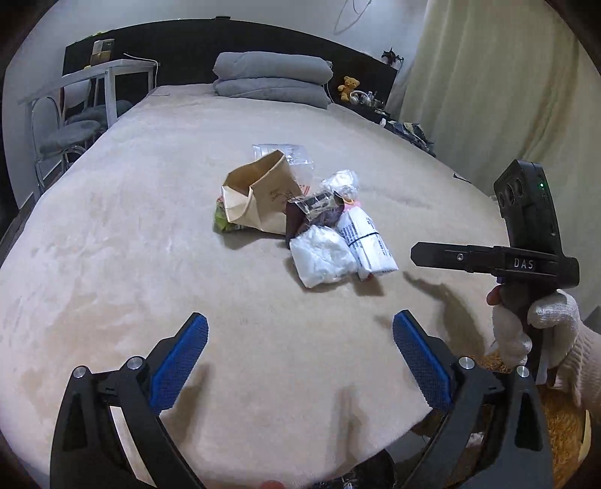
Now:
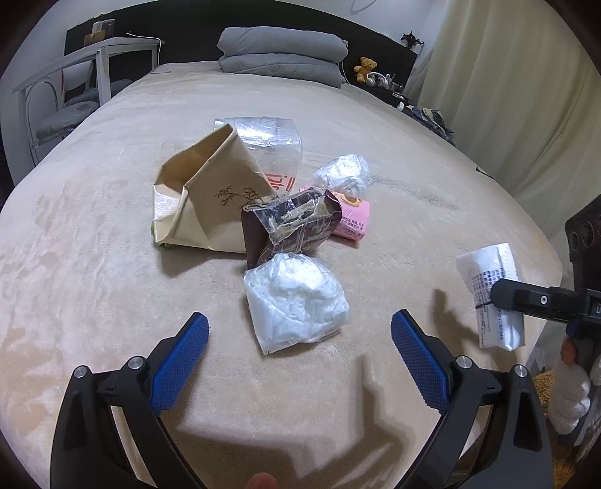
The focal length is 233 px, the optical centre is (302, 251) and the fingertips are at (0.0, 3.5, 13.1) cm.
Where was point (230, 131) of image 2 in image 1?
[280, 154]
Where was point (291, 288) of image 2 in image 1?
[323, 242]
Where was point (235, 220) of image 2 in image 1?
[278, 211]
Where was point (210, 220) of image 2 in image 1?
[263, 210]
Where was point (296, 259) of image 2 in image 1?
[323, 228]
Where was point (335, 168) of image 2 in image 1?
[335, 180]
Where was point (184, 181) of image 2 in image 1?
[248, 184]
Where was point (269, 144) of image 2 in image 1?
[293, 163]
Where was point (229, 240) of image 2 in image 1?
[273, 225]
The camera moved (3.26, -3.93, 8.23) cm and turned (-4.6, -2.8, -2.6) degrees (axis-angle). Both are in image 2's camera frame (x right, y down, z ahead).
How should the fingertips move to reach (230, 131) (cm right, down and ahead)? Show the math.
Match in image 1: (280, 154)
Lens distortion: too large to triangulate
Depth ≈ 11.5 cm
Right of the camera ≈ -4.1 cm
Down from the camera ≈ -6.8 cm
Offset = (right, down, depth) - fingertips = (-4.1, -6.8, 11.5) - (0.0, 3.5, 13.1) = (-4.1, -10.3, -1.6) cm
Between the fingers? no
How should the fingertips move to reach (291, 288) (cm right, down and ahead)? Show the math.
Match in image 1: (323, 242)
Lens distortion: small
Corrected for the turn = (323, 242) rotated by (4.6, 2.8, 2.6) degrees = (336, 224)
Disparity in y = 224 - 288 = -64 px
Pixels from centre = 224 - 251 = -27 px
Depth = (focal length × move down - pixels from centre × move ahead) / disparity = (233 × (-3.93) - (-27) × 8.23) / (-64) = (-915.69 - (-222.21)) / (-64) = -693.48 / (-64) = 10.8 cm
Right of the camera = (x - centre x) × depth / focal length = (291 - 302) × 10.8 / 233 = -0.5 cm
Down from the camera = (y - centre y) × depth / focal length = (288 - 251) × 10.8 / 233 = 1.7 cm
Offset = (right, down, depth) - fingertips = (-0.5, 1.7, 10.8) - (0.0, 3.5, 13.1) = (-0.5, -1.8, -2.3) cm
Between the fingers? no
